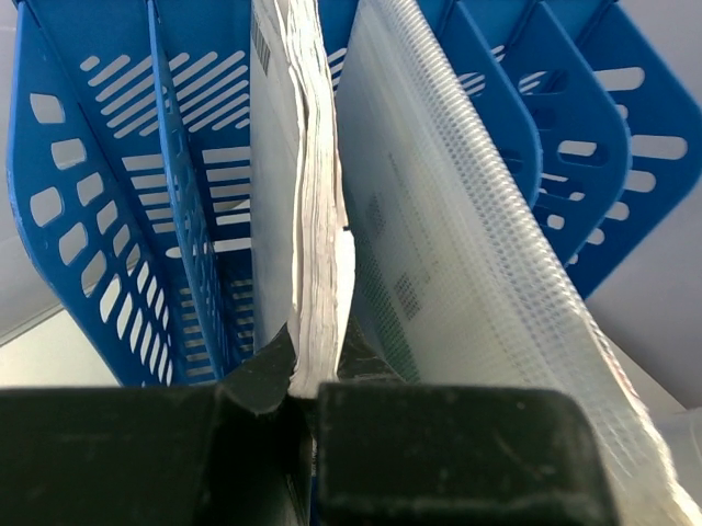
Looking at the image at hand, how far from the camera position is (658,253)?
0.410 meters

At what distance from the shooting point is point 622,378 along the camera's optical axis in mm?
110

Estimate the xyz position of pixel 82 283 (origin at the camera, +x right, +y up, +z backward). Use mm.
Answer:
(-124, -8, -204)

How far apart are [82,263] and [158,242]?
169 mm

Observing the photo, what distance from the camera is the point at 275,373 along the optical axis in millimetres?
87

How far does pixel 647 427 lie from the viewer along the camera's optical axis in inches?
4.14

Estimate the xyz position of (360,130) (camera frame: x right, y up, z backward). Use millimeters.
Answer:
(9, 72, -227)

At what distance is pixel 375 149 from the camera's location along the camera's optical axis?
213mm

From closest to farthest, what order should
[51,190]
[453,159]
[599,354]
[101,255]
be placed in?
[599,354], [453,159], [51,190], [101,255]

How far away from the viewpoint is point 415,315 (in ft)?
0.674

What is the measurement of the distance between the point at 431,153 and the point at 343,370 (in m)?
0.110

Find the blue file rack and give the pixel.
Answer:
(165, 219)

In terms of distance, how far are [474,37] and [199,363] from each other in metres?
0.340

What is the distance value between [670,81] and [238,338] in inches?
14.09

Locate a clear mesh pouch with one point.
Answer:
(472, 241)

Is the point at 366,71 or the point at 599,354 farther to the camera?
the point at 366,71

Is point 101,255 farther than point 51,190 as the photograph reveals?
Yes

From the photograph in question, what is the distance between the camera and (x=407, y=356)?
0.218 metres

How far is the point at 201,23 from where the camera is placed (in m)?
0.209
